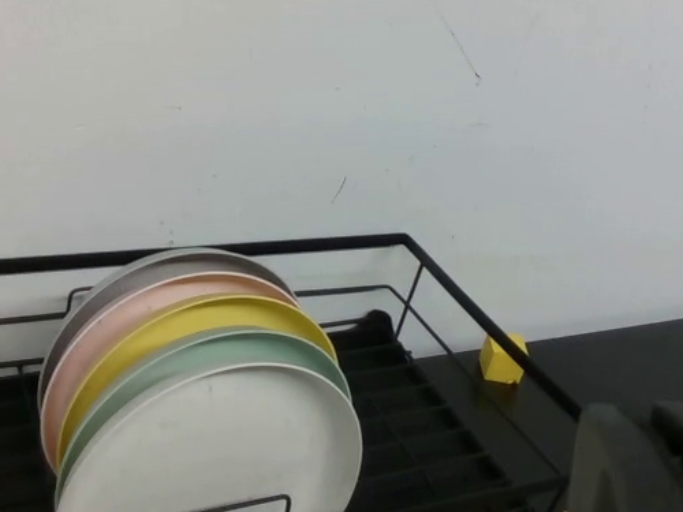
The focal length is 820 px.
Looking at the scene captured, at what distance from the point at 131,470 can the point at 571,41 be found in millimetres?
489

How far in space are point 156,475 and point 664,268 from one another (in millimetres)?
643

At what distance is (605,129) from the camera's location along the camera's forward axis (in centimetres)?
77.5

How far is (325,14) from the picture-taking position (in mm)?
595

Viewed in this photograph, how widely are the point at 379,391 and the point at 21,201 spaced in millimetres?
356

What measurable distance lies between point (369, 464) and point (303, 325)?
0.192m

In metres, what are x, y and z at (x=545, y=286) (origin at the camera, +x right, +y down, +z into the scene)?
(0.211, 0.031, 0.861)

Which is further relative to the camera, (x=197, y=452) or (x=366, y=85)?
(x=366, y=85)

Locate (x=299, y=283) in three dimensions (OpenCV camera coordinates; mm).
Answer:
(-37, 25, 739)

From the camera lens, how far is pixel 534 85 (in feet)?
2.328

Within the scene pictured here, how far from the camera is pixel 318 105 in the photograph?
63.5 cm

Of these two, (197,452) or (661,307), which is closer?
(197,452)

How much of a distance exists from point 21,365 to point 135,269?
21.9 centimetres

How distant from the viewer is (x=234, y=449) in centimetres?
53.3

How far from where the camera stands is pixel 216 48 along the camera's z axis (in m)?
0.579

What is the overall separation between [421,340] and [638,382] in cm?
22.7

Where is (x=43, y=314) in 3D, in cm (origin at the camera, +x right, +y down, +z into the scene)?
(-24.2, 4.8, 66.7)

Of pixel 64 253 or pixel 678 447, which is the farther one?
pixel 64 253

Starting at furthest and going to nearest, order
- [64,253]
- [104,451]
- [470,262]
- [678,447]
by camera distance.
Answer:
[470,262]
[64,253]
[104,451]
[678,447]

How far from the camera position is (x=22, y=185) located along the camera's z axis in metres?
0.580

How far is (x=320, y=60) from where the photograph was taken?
615 millimetres

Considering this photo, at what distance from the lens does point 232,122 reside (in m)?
0.615

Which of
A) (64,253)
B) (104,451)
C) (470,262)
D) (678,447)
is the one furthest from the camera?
(470,262)
